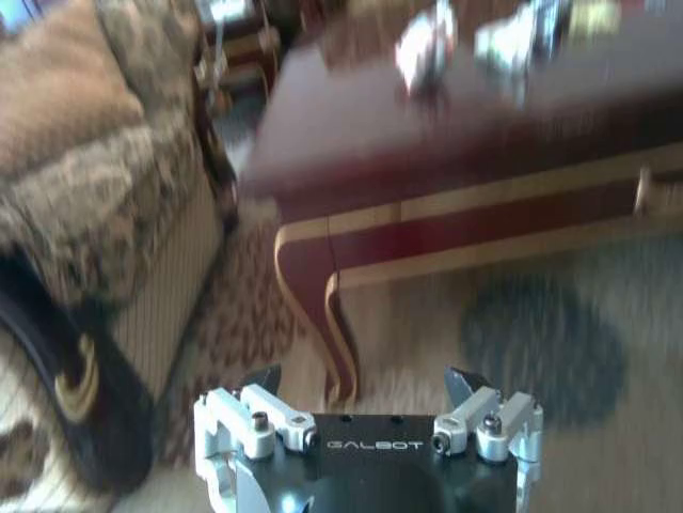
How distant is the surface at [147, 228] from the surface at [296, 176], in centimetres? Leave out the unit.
50.5

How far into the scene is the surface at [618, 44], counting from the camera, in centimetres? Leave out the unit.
50.7

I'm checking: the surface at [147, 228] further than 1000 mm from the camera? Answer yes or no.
no

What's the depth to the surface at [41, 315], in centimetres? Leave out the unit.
58.7

